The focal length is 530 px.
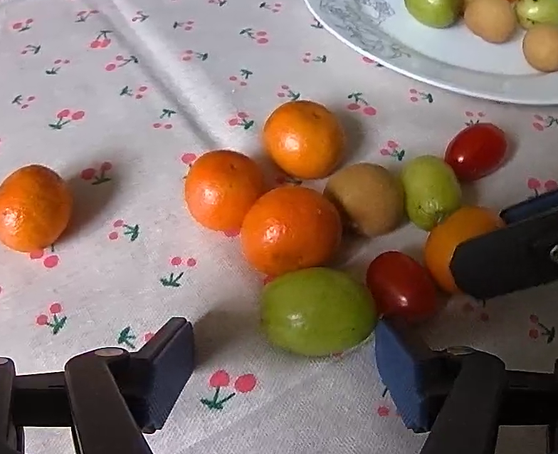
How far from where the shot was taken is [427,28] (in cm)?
27.8

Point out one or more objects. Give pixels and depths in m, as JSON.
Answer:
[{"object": "white plate", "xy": [466, 57], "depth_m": 0.261}, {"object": "green fruit", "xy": [317, 310], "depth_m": 0.153}, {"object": "kiwi", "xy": [364, 199], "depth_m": 0.181}]

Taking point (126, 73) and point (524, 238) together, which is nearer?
point (524, 238)

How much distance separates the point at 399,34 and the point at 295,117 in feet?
0.375

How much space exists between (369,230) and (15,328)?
0.428ft

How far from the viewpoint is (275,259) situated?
0.169 metres

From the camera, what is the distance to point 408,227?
193 millimetres

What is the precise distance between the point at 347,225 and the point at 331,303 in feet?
0.135

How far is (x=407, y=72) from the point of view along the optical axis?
0.767 feet

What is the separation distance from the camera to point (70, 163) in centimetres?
21.9

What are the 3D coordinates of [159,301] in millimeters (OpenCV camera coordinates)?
(-41, 26, 178)

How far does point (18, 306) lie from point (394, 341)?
13.2 centimetres

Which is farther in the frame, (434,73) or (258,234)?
(434,73)

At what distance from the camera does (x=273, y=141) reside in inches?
7.93

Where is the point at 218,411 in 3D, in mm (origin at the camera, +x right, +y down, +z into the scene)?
(-18, 56, 153)

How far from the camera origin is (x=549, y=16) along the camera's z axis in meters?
0.266

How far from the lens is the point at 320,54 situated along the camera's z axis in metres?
0.268

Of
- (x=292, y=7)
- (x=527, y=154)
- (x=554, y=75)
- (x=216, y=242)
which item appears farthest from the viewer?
(x=292, y=7)
